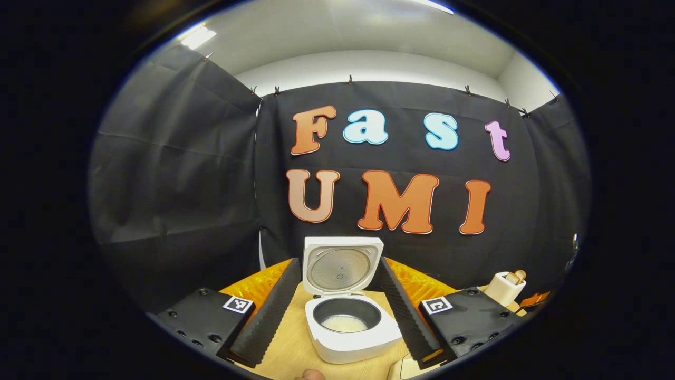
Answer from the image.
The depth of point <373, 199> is 775 mm.
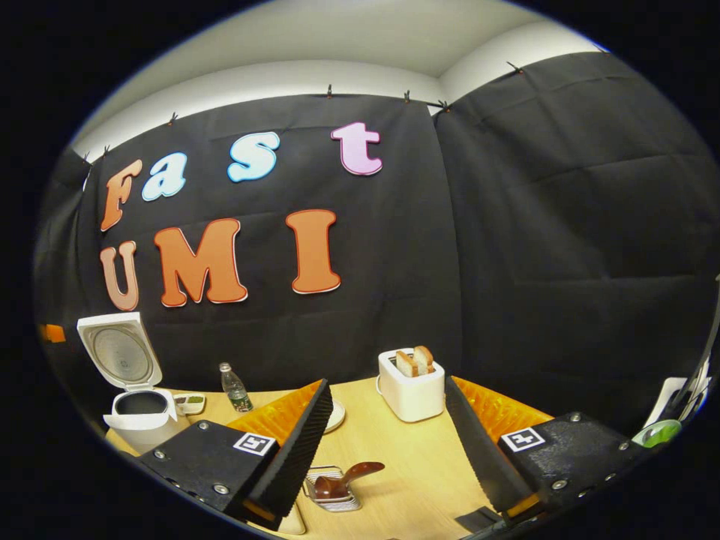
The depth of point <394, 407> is 513 mm.
